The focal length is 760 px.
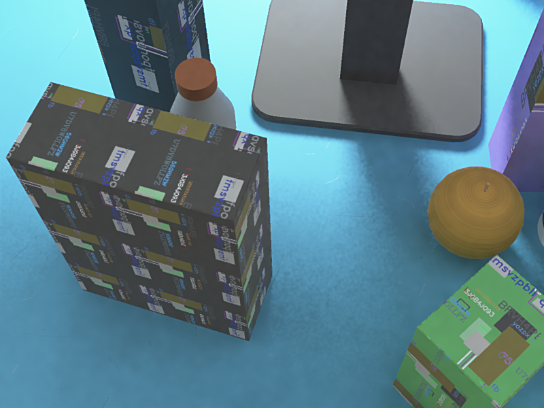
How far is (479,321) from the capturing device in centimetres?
48.2

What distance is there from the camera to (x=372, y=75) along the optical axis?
724mm

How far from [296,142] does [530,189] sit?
0.215m

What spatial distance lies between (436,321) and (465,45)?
36.8cm

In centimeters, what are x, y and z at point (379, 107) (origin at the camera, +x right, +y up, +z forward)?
(10.2, 9.1, 71.8)

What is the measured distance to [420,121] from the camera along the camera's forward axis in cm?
70.9

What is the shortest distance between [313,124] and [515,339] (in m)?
0.309

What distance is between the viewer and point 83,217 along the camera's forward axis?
50.4 cm

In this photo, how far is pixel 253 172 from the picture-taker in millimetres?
454

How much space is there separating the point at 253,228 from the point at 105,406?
8.09 inches

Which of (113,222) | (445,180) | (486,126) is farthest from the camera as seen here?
(486,126)

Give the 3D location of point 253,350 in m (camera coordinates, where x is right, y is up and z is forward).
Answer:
(-0.015, -0.118, 0.611)

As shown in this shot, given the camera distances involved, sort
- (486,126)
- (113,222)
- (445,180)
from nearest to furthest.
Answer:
(113,222) < (445,180) < (486,126)

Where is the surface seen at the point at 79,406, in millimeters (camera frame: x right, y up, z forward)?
(-151, -158, 591)

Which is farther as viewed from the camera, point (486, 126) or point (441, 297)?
point (486, 126)

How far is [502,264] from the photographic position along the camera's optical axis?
502mm

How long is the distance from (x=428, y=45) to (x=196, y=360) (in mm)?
387

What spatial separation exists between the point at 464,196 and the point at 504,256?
0.281 ft

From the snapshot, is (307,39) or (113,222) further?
(307,39)

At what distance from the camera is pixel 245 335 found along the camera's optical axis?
606 mm

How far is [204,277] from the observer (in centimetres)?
52.6

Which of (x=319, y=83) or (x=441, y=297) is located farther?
(x=319, y=83)

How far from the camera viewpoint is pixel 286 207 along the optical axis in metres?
0.677
